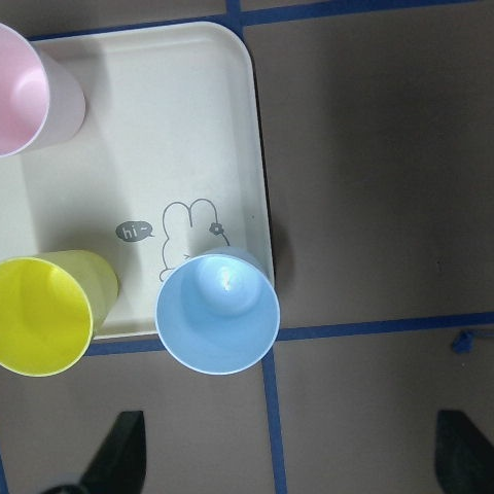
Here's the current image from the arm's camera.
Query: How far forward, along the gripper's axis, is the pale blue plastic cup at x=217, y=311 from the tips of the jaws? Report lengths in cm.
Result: Around 19.7 centimeters forward.
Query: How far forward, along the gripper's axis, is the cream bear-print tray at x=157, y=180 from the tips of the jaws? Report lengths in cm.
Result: Around 19.9 centimeters forward.
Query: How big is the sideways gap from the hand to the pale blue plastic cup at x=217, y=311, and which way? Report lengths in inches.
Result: I'd say 1.7 inches left.
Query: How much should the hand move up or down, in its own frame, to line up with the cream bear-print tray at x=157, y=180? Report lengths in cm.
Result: Move 8.7 centimeters up.
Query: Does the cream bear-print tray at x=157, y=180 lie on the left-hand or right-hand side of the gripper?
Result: Left, that's it.
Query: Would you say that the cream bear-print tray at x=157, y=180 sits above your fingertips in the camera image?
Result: Yes.
